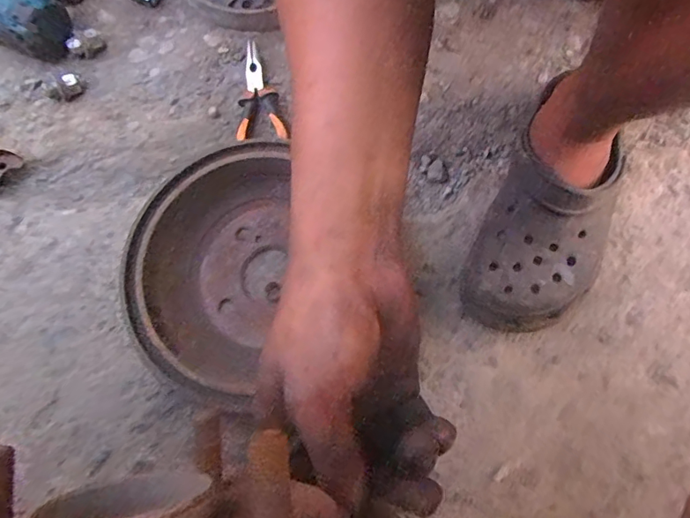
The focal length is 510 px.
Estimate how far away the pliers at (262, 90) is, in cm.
54.0
